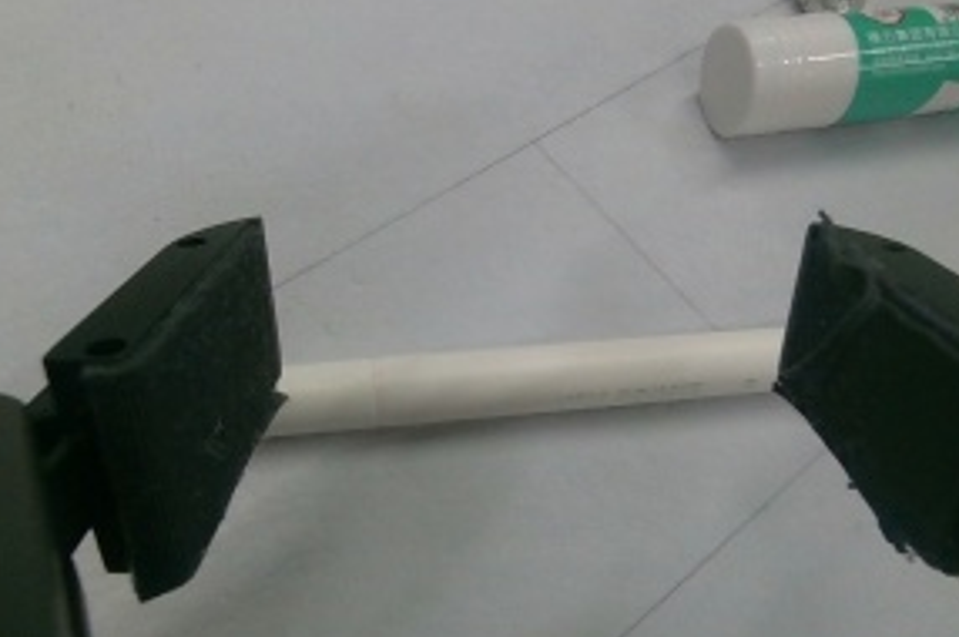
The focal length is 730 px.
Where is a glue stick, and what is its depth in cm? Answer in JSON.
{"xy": [910, 62], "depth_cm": 16.3}
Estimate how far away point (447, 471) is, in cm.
13.6
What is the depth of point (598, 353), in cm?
14.0
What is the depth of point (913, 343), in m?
0.08
